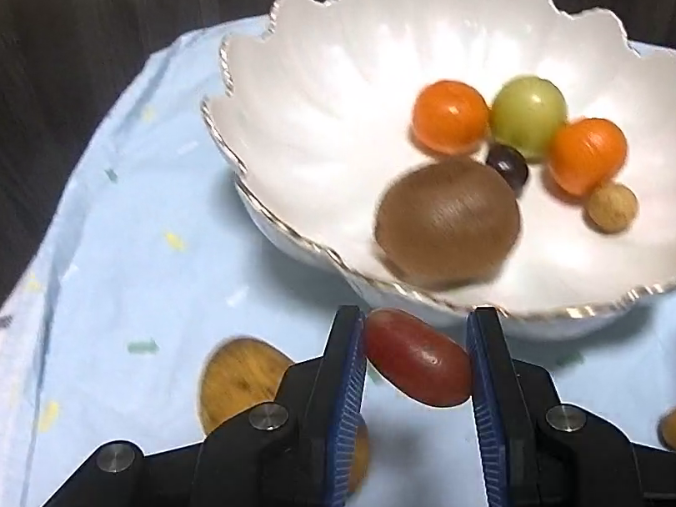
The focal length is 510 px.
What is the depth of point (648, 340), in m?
0.224
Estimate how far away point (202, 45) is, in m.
0.375
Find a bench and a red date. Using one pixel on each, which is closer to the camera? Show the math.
Bench: at (105, 258), depth ≈ 22.5 cm
Red date: at (419, 357), depth ≈ 10.6 cm
Comparison: 10.6 < 22.5
Answer: red date
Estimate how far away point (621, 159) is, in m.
0.260
